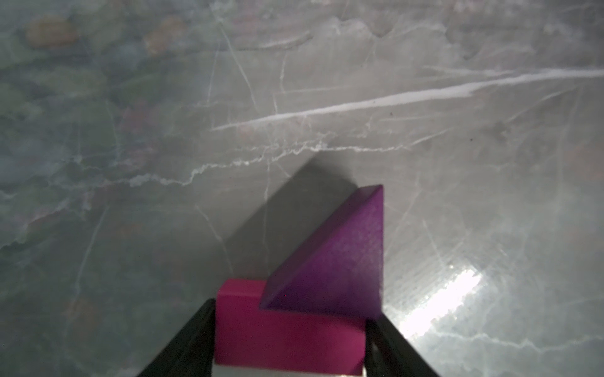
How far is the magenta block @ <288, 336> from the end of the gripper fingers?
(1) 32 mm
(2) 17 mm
2
